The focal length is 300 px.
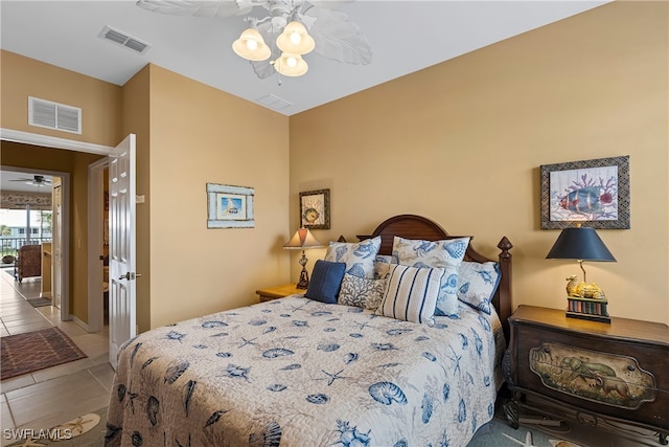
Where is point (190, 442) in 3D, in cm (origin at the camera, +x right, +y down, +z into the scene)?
(-53, 81, 113)

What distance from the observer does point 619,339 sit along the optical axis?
162 cm

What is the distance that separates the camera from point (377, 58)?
2650mm

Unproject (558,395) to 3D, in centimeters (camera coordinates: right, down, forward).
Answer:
(133, 102, 180)

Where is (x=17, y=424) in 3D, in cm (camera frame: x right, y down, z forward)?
(-220, 139, 211)

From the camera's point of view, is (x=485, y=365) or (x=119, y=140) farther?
(x=119, y=140)

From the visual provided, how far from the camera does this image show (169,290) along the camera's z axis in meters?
2.77

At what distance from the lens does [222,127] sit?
3234mm

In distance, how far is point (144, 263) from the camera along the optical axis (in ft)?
8.86

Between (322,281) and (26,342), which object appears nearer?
(322,281)

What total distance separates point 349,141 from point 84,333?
4.17 m

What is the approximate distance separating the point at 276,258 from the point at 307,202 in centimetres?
80

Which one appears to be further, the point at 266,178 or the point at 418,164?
the point at 266,178

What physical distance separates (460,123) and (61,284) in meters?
5.72

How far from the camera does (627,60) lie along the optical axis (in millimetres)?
1986

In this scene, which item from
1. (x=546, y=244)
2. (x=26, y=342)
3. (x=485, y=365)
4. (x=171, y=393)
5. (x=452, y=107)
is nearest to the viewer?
(x=171, y=393)

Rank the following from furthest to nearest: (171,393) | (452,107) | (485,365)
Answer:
(452,107) > (485,365) > (171,393)

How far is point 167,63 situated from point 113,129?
0.95 meters

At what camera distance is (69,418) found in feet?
7.18

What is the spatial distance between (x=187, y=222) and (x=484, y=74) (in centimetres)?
294

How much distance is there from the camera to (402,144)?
117 inches

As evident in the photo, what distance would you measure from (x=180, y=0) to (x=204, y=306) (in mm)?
2533

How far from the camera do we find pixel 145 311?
2.69m
